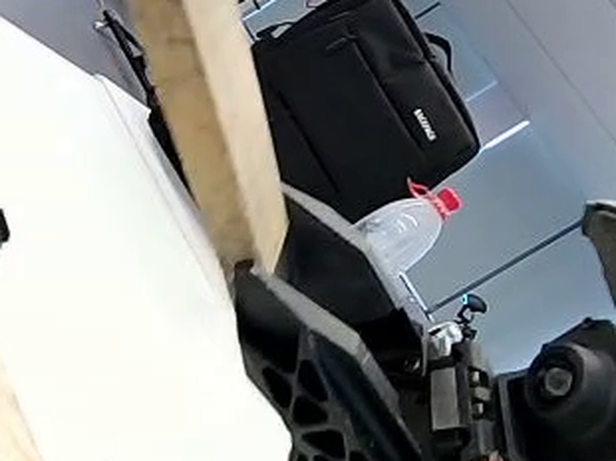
From the lens, the spot at pixel (179, 267) is about 62.2 centimetres away.
Along the camera's viewing axis, the spot at pixel (195, 293) is 62.2 centimetres out.
The range from the camera to the spot at pixel (440, 412) is 19.4 centimetres.
